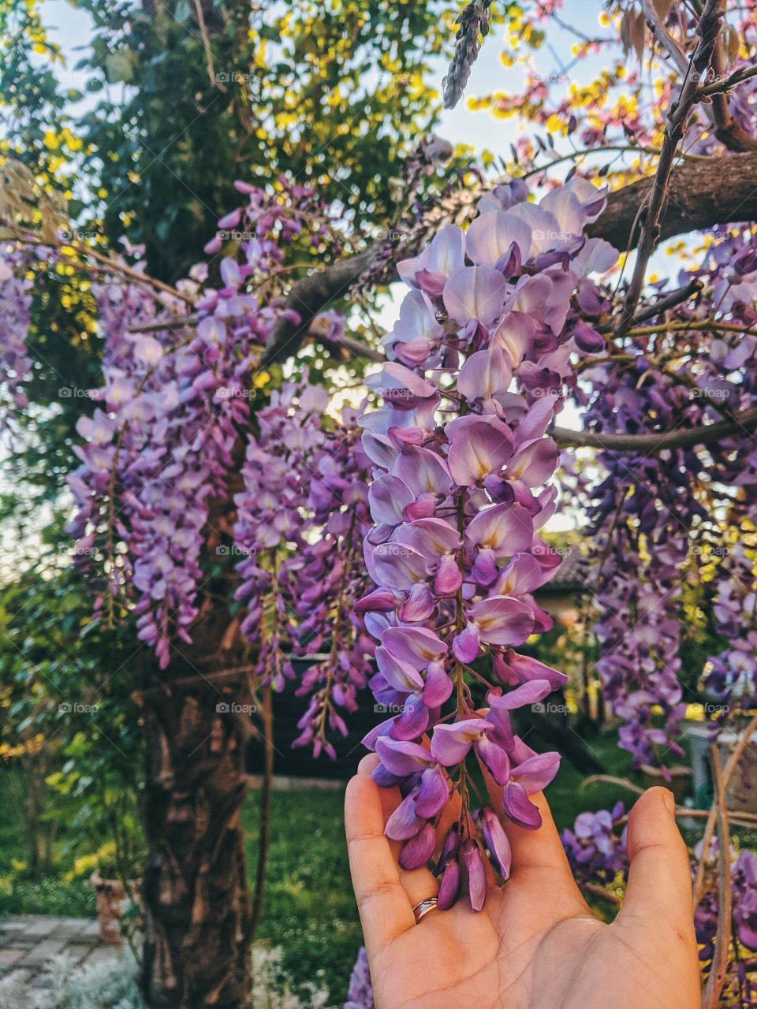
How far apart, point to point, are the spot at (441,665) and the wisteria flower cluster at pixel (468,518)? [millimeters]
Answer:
61 millimetres
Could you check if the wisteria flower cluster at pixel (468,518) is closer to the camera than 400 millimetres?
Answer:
yes
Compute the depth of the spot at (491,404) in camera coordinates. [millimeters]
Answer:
303 millimetres
